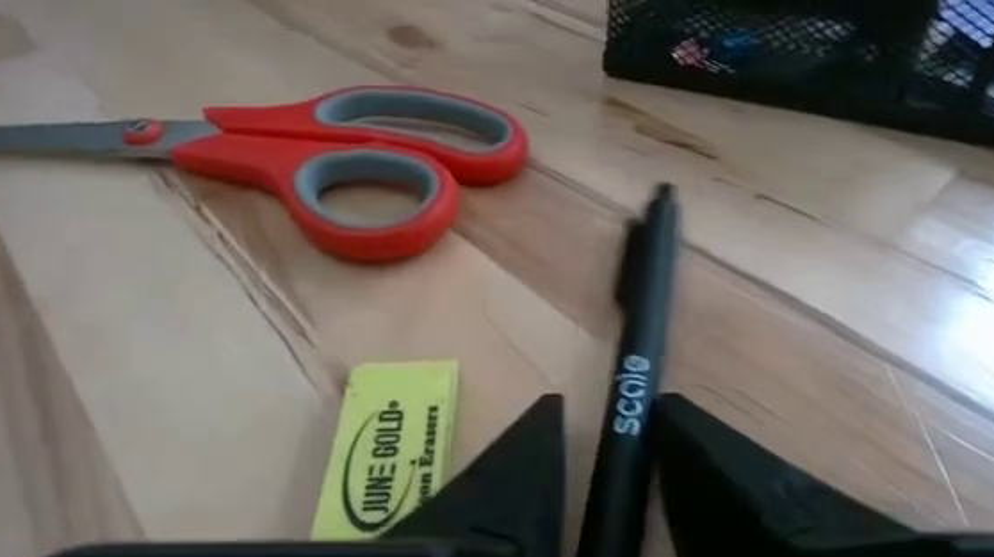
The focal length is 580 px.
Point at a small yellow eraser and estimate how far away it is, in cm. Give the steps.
Location: (389, 443)
Edges: (335, 437), (449, 465)
Size in pixels = √((449 - 335)² + (465 - 437)²) = 117 px
Physical size ≈ 1.8 cm
Distance from the camera = focal length · physical size / size in pixels = 580 · 1.8 / 117 = 8.9 cm
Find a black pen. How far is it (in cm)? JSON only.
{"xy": [626, 419], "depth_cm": 9.1}
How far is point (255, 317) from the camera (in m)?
0.108
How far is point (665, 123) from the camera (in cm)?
17.2
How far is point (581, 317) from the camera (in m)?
0.112
